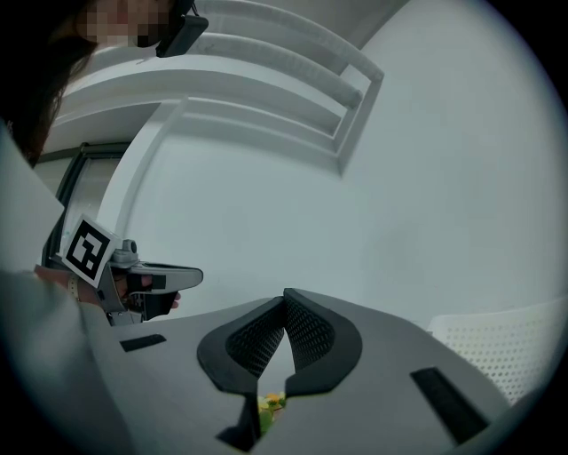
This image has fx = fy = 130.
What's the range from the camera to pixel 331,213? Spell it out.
sixty-three centimetres

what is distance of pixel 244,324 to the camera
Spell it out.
six centimetres

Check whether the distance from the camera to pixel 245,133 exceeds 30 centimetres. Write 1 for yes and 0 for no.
1

